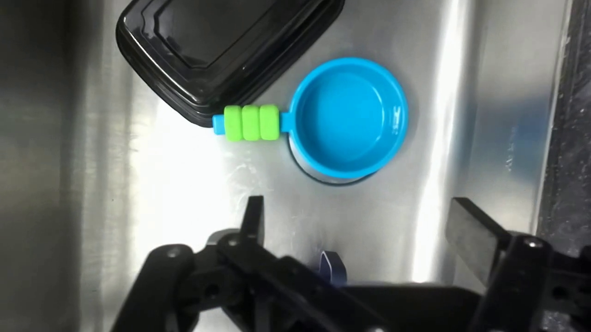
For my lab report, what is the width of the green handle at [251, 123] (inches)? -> Approximately 1.3 inches.
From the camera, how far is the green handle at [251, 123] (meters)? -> Approximately 0.322 meters.
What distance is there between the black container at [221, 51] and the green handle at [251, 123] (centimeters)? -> Approximately 6.9 centimeters.
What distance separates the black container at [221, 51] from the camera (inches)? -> Approximately 11.8 inches.
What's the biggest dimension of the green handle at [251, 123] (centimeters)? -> Approximately 6.4 centimeters.
